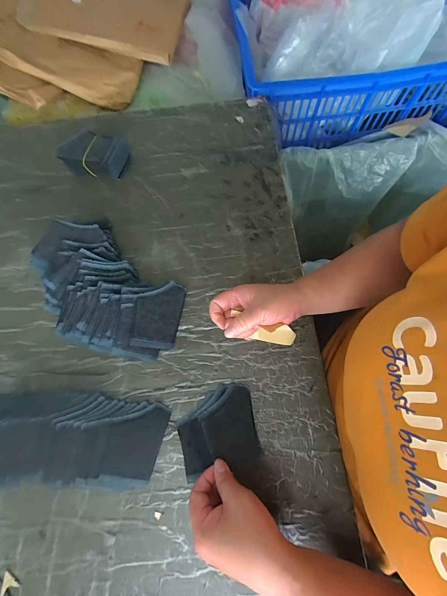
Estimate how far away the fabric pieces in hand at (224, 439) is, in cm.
34.6
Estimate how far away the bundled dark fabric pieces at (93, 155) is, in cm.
50.4
